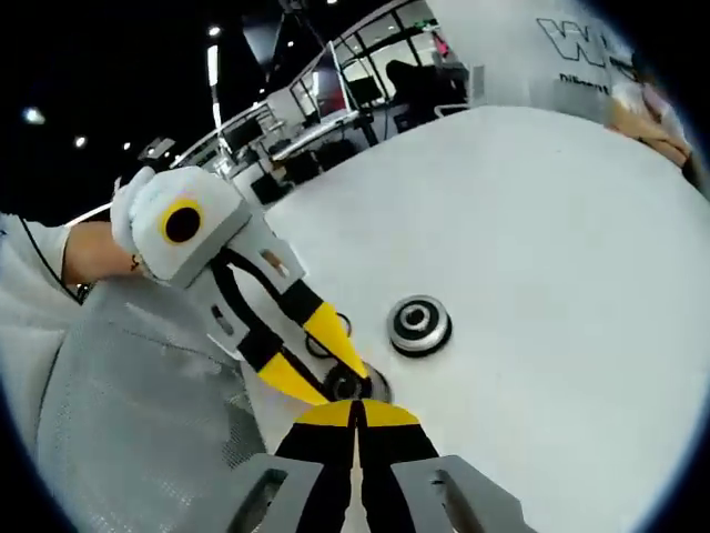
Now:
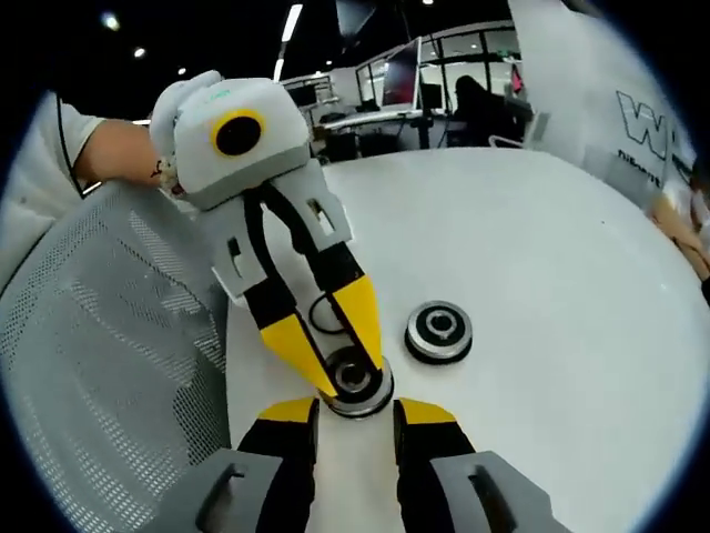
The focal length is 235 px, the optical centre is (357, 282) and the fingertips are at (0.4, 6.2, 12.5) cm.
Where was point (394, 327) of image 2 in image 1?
[377, 332]
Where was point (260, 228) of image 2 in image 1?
[234, 287]
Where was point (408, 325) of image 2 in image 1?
[388, 328]
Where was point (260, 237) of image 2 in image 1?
[235, 295]
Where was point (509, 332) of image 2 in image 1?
[488, 303]
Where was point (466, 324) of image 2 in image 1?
[440, 311]
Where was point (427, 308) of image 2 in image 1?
[398, 307]
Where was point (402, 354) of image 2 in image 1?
[390, 355]
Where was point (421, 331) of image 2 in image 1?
[399, 330]
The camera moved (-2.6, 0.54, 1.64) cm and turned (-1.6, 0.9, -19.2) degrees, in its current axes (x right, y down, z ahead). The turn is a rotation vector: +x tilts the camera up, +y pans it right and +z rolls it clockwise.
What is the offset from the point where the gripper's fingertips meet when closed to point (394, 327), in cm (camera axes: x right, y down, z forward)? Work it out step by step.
Match in image 1: (377, 332)
Lens distortion: small
Corrected for the turn = (377, 332) rotated by (1.6, -0.9, 19.2) degrees = (357, 328)
Parallax in x = 357 - 394 = -37 px
Pixels from centre = 357 - 357 = 0 px
Depth = (focal length × move right - pixels from centre × move ahead) / parallax = (235 × (-2.6) - 0 × 1.64) / (-37) = (-611 - 0) / (-37) = -611 / (-37) = 16.5 cm
Right of the camera = (x - centre x) × depth / focal length = (394 - 357) × 16.5 / 235 = 2.6 cm
Down from the camera = (y - centre y) × depth / focal length = (327 - 282) × 16.5 / 235 = 3.2 cm
Offset = (right, down, depth) - fingertips = (2.6, 3.2, 16.5) - (0.4, 6.2, 12.5) = (2.2, -3.0, 4.0) cm
Is that point where the fingertips would close? no
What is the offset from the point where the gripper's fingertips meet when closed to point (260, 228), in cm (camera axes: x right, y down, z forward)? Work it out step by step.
Match in image 1: (234, 287)
Lens distortion: too large to triangulate
Depth ≈ 13.7 cm
Right of the camera ≈ -6.2 cm
Down from the camera ≈ -3.5 cm
Offset = (right, down, depth) - fingertips = (-6.2, -3.5, 13.7) - (0.4, 6.2, 12.5) = (-6.6, -9.7, 1.2) cm
Is that point where the fingertips would close? no
